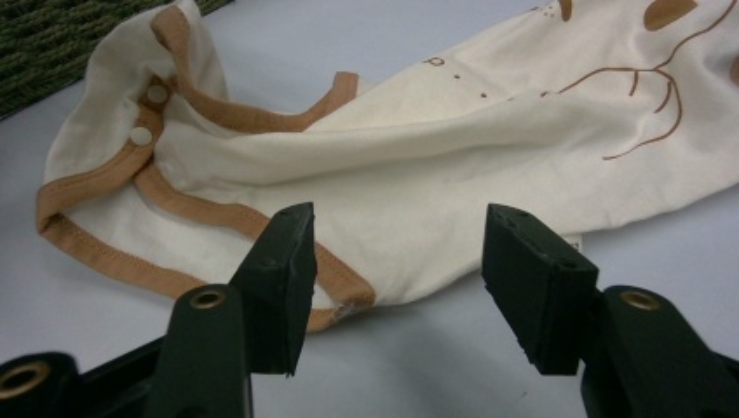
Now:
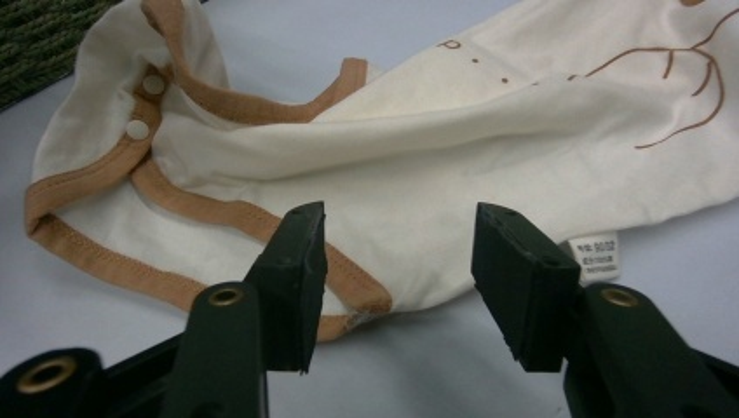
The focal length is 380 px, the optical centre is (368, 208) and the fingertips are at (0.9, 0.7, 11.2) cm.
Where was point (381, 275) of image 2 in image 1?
[366, 272]
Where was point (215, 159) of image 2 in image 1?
[214, 164]
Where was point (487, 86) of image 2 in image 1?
[467, 100]
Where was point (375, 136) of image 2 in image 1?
[364, 145]
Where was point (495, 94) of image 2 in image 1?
[474, 108]
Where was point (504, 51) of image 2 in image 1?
[484, 68]
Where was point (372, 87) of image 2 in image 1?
[361, 100]
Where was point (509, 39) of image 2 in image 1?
[489, 57]
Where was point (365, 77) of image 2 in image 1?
[355, 90]
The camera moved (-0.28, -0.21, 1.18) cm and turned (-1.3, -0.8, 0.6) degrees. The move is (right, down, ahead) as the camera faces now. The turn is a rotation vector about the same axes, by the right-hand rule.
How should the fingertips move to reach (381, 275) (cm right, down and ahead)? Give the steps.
Match in image 1: (366, 272)
Lens distortion: small, but there's too little parallax to triangulate reliably
Depth by eye ≈ 13.2 cm
Right of the camera = (x − centre x) × depth / focal length = (381 − 368) × 13.2 / 380 = 0.5 cm
Down from the camera = (y − centre y) × depth / focal length = (275 − 208) × 13.2 / 380 = 2.3 cm
From the fingertips = (right, down, depth) − fingertips = (0.5, 2.3, 13.2) − (0.9, 0.7, 11.2) = (-0.4, 1.6, 2.0) cm
Between the fingers? no
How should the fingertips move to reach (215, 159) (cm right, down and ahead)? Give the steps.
Match in image 1: (214, 164)
Lens distortion: small
With the camera's turn undone = (214, 164) rotated by (1.3, 0.8, -0.6) degrees = (219, 157)
Disparity in x = 219 − 215 = 4 px, too small to triangulate
Depth by eye ≈ 15.7 cm
Right of the camera = (x − centre x) × depth / focal length = (215 − 368) × 15.7 / 380 = -6.3 cm
Down from the camera = (y − centre y) × depth / focal length = (159 − 208) × 15.7 / 380 = -2.0 cm
From the fingertips = (right, down, depth) − fingertips = (-6.3, -2.0, 15.7) − (0.9, 0.7, 11.2) = (-7.2, -2.7, 4.5) cm
Between the fingers? no
